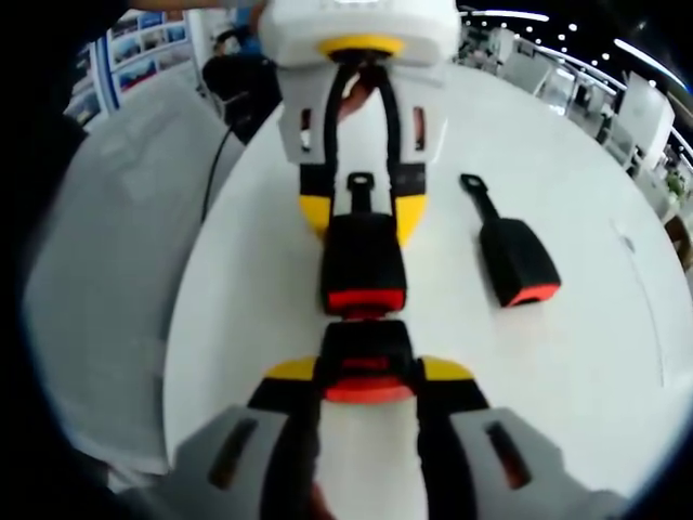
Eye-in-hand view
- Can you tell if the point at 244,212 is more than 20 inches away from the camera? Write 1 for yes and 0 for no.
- 0
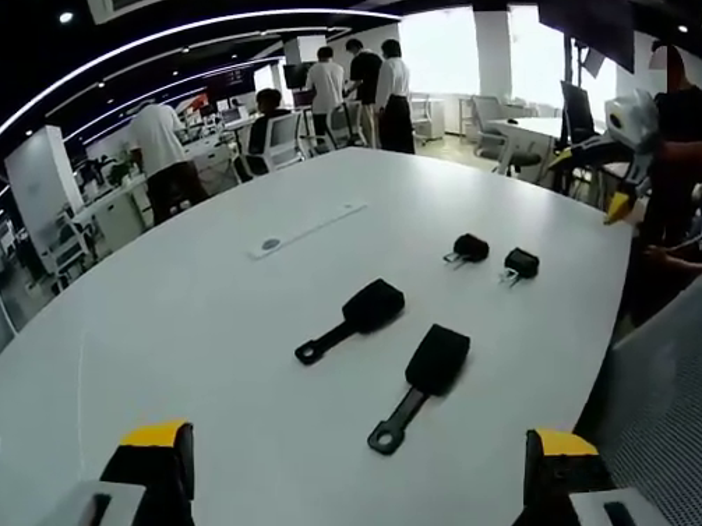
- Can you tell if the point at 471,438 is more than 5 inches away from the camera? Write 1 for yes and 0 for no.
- 1
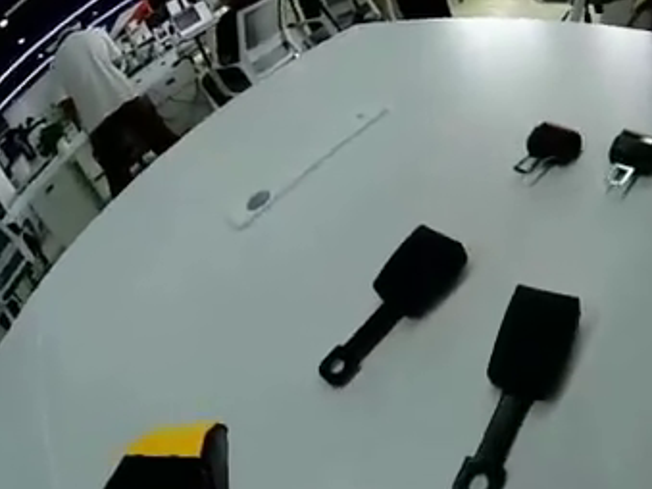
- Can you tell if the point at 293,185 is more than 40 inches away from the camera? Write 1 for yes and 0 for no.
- 0
